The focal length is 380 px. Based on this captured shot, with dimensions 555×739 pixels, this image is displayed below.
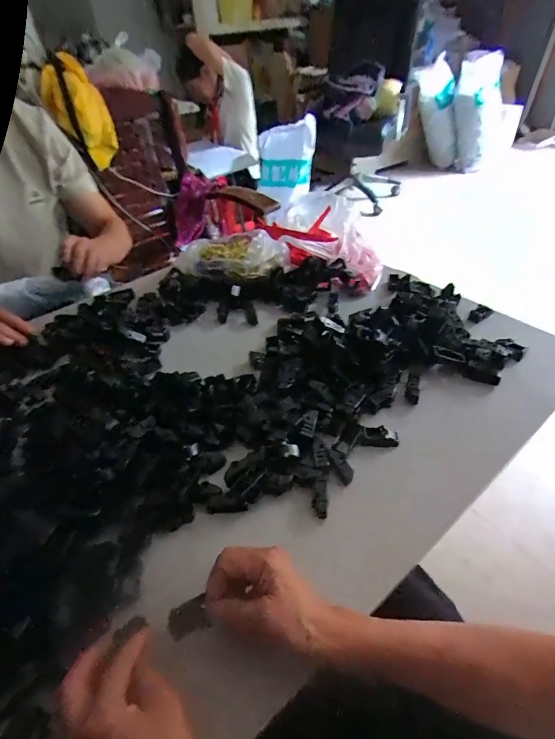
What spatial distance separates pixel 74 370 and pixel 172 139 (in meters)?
1.302

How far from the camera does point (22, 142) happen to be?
2.684 ft

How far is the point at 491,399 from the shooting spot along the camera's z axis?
1.771 feet

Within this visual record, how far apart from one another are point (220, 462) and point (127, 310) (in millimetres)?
383

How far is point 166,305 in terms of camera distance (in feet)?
2.413

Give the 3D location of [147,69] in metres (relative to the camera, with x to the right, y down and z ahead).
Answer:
(-0.520, -1.202, 1.533)

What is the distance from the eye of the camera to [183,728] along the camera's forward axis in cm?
28.8

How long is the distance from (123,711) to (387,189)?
267.7cm

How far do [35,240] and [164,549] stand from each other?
31.83 inches

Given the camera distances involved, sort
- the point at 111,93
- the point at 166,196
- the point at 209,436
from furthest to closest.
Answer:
the point at 166,196, the point at 111,93, the point at 209,436

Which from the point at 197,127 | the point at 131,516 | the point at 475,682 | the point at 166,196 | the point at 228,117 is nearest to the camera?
the point at 475,682

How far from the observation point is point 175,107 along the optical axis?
149.4 cm

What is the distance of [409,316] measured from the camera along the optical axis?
1.956 feet

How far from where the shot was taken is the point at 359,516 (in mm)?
431

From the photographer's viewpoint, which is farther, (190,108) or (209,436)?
(190,108)

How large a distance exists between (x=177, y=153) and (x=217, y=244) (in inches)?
39.40

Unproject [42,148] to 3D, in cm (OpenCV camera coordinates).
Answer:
(-51.4, -48.5, 83.9)

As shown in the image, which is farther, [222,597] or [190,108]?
[190,108]

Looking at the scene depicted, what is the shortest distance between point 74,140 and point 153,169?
0.305 meters

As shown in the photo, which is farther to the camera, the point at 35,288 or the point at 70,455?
the point at 35,288

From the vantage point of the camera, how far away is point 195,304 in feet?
2.436

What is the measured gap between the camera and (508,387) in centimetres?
54.9

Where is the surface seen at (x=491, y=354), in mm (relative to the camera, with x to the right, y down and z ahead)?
(323, -22, 577)
